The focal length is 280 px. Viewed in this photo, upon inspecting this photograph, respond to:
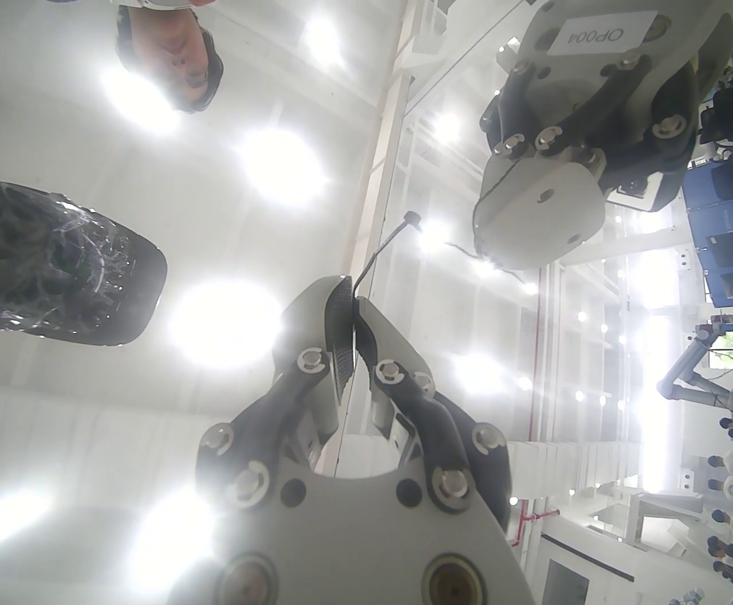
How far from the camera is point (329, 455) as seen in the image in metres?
2.187
